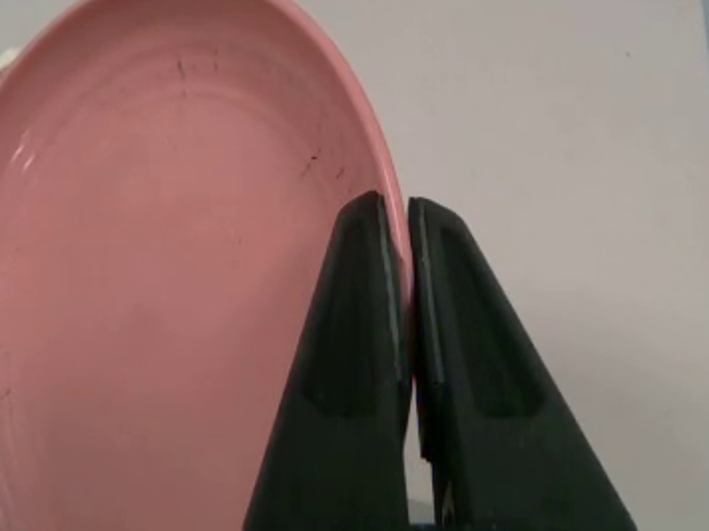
Estimate the camera's range to the pink plate located at (136, 277). Answer in a sentence.
Answer:
From the lens, the pink plate located at (136, 277) is about 170 millimeters away.
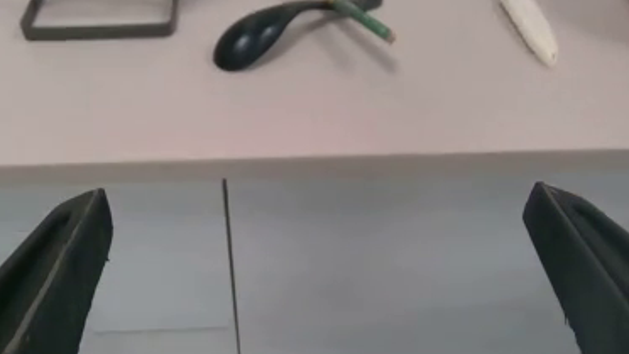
Estimate the camera's range to the spoon located at (247, 39). Answer in a sentence.
Answer:
From the lens, the spoon located at (247, 39) is about 403 millimeters away.
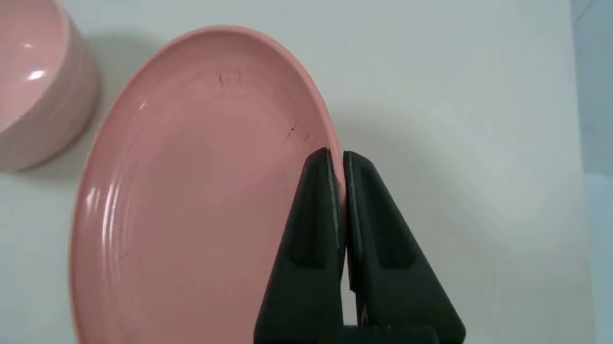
Estimate the camera's range to the pink plate located at (197, 193). Answer in a sentence.
Answer:
From the lens, the pink plate located at (197, 193) is about 170 millimeters away.
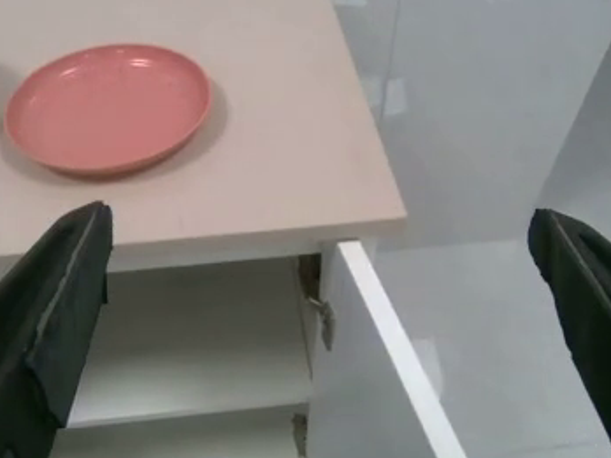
Estimate the camera's range to the spot at pixel (513, 86). Answer in a sentence.
Answer:
From the lens, the spot at pixel (513, 86) is about 1120 millimeters away.
